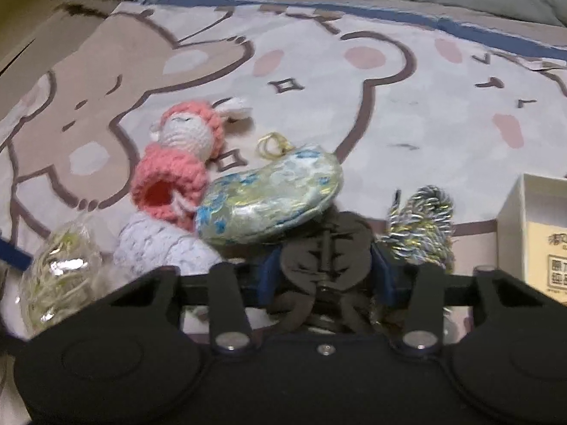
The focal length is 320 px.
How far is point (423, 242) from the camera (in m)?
0.168
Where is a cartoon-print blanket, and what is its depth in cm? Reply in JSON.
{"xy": [411, 106], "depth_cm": 28.2}
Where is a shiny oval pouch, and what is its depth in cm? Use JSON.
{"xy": [246, 207], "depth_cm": 14.8}
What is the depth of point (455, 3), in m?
0.475
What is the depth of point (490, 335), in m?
0.053
